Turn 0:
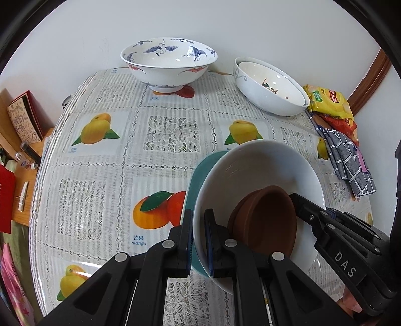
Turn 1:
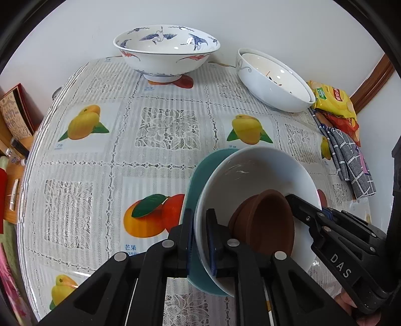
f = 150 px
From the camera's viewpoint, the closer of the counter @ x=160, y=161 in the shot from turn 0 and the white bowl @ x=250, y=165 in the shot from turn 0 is the white bowl.
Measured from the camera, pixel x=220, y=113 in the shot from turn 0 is 26.3cm away.
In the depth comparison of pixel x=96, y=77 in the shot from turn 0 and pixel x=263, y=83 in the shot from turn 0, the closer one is pixel x=96, y=77 in the shot from turn 0.
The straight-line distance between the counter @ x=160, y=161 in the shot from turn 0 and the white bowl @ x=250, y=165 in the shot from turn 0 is 12.0cm.
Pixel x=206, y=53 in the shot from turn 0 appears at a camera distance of 24.5cm.
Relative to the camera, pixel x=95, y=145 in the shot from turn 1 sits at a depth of 16.2cm.
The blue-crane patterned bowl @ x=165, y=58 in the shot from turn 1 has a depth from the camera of 15.4cm.
